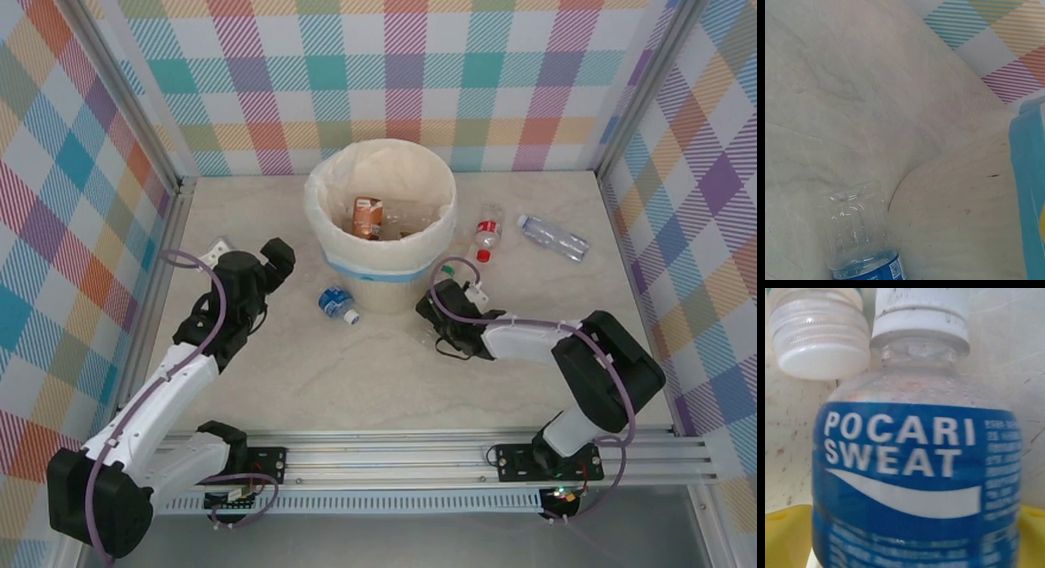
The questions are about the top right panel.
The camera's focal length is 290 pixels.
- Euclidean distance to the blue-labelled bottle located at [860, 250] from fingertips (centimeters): 24
